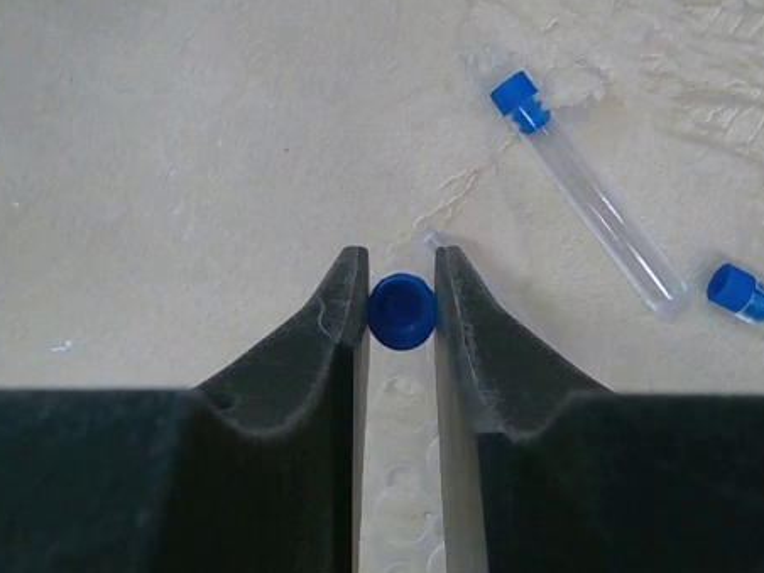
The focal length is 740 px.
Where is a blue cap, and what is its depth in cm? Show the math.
Location: (404, 301)
Edges: (403, 272), (403, 349)
Span in the image = 349 - 272 = 77 px
True span ≈ 1.3 cm
Distance from the camera = focal length · true span / span in the image = 740 · 1.3 / 77 = 12.5 cm
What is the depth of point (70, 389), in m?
0.217
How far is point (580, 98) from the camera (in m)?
0.228
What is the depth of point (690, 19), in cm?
23.2
